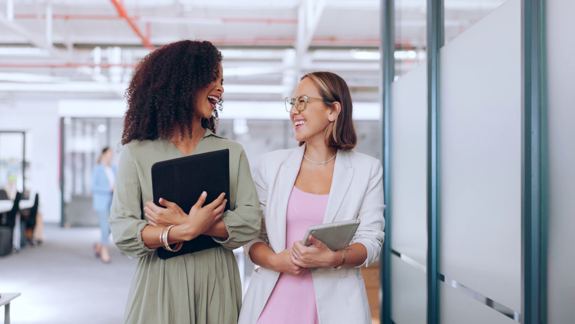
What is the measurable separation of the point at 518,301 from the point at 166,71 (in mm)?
1309

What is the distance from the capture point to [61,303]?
4.62 metres

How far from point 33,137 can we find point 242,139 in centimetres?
615

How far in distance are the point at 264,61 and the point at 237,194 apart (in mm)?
7744

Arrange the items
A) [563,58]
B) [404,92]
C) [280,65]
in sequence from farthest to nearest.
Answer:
[280,65] > [404,92] > [563,58]

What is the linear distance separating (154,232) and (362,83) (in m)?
9.00

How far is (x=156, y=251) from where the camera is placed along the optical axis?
1383 mm

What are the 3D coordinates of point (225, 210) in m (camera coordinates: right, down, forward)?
(-0.19, 0.15, 1.40)

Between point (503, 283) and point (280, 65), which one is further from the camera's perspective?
point (280, 65)

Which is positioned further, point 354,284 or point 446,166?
point 446,166

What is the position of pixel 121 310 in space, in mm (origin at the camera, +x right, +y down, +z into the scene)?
(-1609, 1443, 4328)

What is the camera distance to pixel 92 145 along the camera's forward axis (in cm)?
1023

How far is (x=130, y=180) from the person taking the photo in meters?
1.34

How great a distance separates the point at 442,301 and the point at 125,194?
1.51 m

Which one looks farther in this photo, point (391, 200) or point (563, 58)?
point (391, 200)

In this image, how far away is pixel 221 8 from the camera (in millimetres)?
6477

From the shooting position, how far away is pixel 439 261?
2098 mm

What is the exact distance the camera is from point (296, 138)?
160cm

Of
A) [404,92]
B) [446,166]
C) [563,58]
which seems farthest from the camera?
[404,92]

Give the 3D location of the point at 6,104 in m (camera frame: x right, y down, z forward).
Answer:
(-7.64, -1.56, 12.11)

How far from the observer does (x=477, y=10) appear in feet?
5.66

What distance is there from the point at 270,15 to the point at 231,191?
18.6 ft

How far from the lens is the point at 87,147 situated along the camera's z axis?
33.6 feet
